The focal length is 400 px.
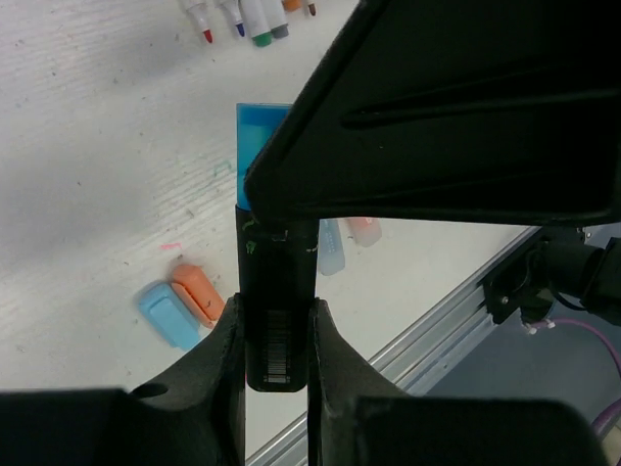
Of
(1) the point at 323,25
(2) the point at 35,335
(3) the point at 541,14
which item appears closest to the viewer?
(3) the point at 541,14

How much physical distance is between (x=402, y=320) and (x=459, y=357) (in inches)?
4.46

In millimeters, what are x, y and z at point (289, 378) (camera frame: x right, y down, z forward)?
(-8, 54, 147)

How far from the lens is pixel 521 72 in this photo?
0.074m

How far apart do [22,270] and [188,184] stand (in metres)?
0.104

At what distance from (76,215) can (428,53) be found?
0.218 metres

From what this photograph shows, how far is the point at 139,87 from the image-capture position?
0.752 feet

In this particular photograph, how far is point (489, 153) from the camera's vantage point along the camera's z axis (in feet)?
0.270

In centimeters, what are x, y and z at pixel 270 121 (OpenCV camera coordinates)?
(-1.2, -3.4, 12.0)

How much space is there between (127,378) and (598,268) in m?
0.455

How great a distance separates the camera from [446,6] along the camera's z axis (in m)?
0.073

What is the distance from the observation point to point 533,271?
18.08 inches

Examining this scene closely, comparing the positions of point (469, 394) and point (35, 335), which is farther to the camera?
point (469, 394)

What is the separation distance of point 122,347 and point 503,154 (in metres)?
0.256

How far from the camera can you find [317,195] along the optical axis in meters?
0.098

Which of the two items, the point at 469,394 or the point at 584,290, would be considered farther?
the point at 469,394

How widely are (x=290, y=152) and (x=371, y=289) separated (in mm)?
287

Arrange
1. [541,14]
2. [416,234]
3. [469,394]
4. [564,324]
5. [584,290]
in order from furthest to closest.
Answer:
[564,324] > [469,394] > [584,290] > [416,234] > [541,14]

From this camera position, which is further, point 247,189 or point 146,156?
point 146,156

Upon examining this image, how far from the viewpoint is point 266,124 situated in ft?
0.393

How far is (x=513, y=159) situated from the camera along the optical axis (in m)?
0.081

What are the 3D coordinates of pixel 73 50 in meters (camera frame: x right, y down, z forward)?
(-0.126, -0.096, 0.209)

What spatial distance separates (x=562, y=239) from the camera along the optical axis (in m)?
0.493
